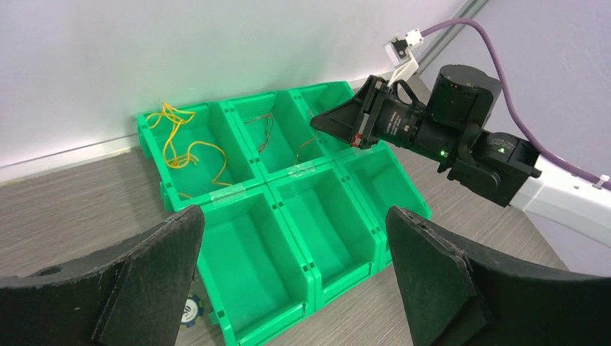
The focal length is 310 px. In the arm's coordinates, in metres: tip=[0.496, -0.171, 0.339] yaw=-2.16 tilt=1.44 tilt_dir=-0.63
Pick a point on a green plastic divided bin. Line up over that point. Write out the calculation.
Green plastic divided bin: at (253, 267)
Where the gripper would land: (219, 309)
Gap right in the picture ≈ 0.038 m
Gap up in the picture ≈ 0.059 m
Picture right, in the arm's axes = (cos(yaw), sin(yaw)) = (cos(-2.16), sin(-2.16)) = (-0.556, -0.831)
Picture up, in the arm's axes = (-sin(yaw), cos(yaw)) = (0.831, -0.556)
Move = gap right * picture right + gap up * picture up = 0.038 * (-0.556, -0.831) + 0.059 * (0.831, -0.556) = (0.028, -0.064) m
New position = tip + move = (0.496, -0.171) + (0.028, -0.064) = (0.524, -0.235) m
Length of the move = sqrt(0.028^2 + (-0.064)^2) = 0.070 m
Already lined up (within 0.02 m)? 0.070 >= 0.02, so no
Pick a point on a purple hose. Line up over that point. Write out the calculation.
Purple hose: at (573, 169)
Where the gripper would land: (219, 309)
Gap right in the picture ≈ 0.339 m
Gap up in the picture ≈ 0.123 m
Picture right, in the arm's axes = (cos(yaw), sin(yaw)) = (cos(-2.16), sin(-2.16)) = (-0.556, -0.831)
Picture up, in the arm's axes = (-sin(yaw), cos(yaw)) = (0.831, -0.556)
Move = gap right * picture right + gap up * picture up = 0.339 * (-0.556, -0.831) + 0.123 * (0.831, -0.556) = (-0.086, -0.350) m
New position = tip + move = (0.496, -0.171) + (-0.086, -0.350) = (0.410, -0.521) m
Length of the move = sqrt((-0.086)^2 + (-0.350)^2) = 0.360 m
Already lined up (within 0.02 m)? 0.360 >= 0.02, so no
